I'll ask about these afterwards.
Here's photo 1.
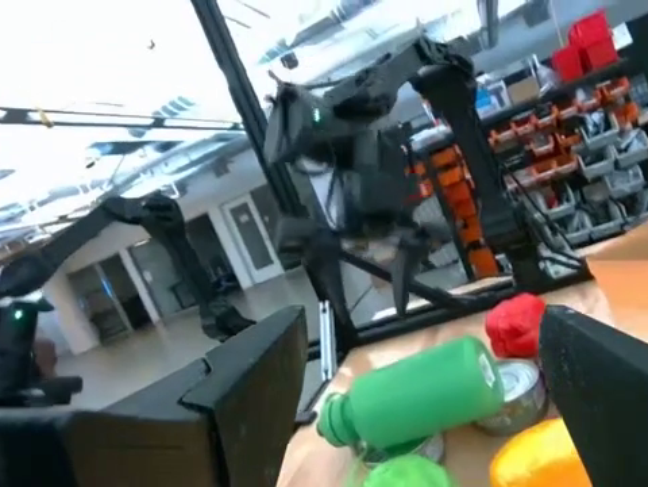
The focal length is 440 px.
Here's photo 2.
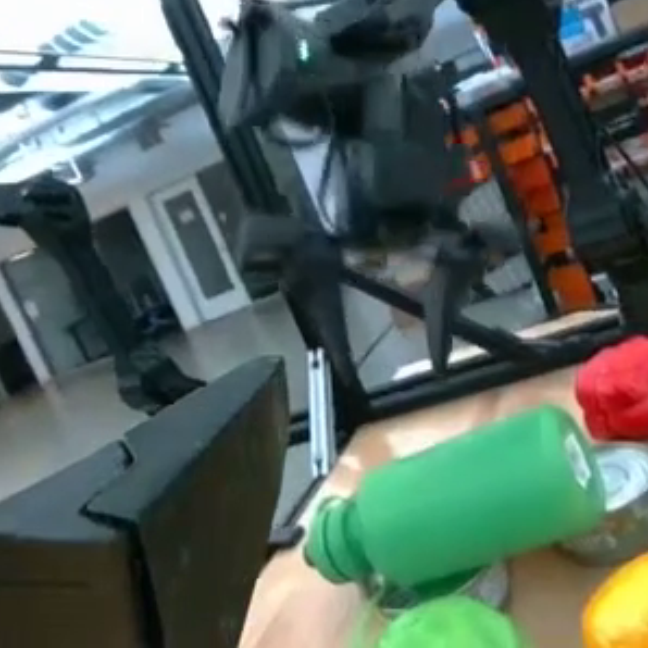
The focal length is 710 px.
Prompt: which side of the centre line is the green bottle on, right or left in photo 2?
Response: right

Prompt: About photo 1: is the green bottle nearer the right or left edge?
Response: right

